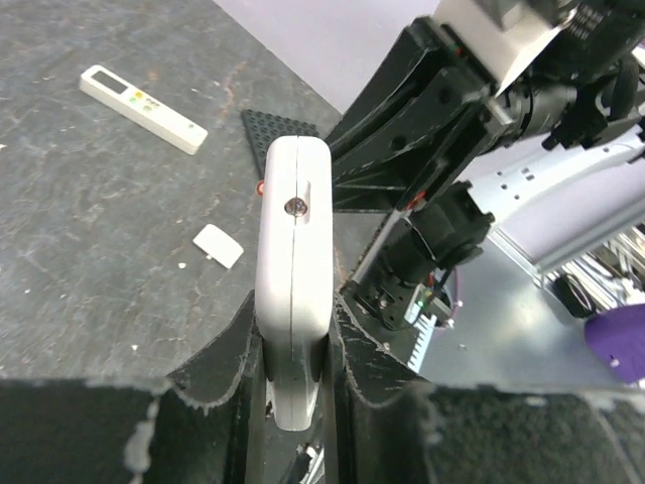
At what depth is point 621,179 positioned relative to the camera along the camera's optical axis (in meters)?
0.715

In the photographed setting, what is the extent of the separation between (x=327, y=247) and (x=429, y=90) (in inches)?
6.18

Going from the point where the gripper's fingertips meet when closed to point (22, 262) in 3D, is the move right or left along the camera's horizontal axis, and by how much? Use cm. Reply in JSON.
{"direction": "left", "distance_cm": 24.3}

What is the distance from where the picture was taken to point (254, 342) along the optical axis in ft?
0.319

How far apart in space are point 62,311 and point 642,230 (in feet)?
4.556

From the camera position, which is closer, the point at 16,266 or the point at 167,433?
the point at 167,433

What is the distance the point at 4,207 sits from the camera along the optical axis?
0.367 meters

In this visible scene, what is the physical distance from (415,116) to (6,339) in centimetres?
33.2

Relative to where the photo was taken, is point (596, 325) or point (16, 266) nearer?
point (16, 266)

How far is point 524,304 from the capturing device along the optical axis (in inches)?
29.67

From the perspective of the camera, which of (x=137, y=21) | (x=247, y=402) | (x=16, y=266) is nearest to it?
(x=247, y=402)

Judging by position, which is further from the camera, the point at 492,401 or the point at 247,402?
the point at 247,402

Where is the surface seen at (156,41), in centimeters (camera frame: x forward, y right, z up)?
(61.3, -24.0, 28.9)

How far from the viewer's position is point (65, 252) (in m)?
0.375

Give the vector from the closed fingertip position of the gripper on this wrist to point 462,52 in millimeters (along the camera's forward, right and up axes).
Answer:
(75, 80, 116)

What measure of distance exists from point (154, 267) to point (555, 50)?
36.4 cm

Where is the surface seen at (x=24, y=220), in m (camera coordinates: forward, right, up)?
(0.371, -0.265, 0.019)

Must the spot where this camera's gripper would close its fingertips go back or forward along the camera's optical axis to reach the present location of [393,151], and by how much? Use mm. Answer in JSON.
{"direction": "forward", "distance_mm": 88}

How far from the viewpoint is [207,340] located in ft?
1.331

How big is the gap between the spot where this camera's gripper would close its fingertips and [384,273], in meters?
0.442

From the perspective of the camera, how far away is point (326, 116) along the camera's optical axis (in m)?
0.751

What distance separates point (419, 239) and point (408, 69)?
34.9cm

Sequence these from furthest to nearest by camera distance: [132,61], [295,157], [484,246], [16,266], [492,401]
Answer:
[484,246] → [132,61] → [16,266] → [295,157] → [492,401]

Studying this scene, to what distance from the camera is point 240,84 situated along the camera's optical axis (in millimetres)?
666

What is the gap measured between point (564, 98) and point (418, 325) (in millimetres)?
353

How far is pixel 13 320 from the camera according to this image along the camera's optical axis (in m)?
0.324

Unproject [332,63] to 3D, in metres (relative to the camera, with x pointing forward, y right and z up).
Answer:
(0.796, 0.017, 0.328)
